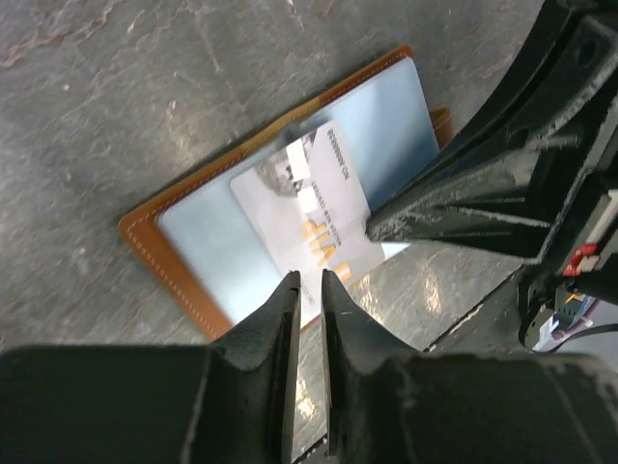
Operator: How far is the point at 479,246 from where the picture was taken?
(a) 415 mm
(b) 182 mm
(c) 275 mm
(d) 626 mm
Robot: (b) 182 mm
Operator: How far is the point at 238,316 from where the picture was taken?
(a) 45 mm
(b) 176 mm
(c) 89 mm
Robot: (b) 176 mm
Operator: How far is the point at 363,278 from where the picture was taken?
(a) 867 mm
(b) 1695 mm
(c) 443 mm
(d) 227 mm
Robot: (d) 227 mm
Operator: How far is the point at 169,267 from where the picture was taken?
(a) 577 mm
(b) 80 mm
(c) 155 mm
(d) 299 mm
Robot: (c) 155 mm
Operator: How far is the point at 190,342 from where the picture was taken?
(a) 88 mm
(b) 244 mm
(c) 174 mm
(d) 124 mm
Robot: (c) 174 mm
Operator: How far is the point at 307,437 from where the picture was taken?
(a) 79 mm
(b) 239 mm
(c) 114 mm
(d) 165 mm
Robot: (b) 239 mm
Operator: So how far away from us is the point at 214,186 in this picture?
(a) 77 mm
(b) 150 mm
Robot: (b) 150 mm
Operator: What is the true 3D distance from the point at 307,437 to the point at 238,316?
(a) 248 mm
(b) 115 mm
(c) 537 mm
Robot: (b) 115 mm
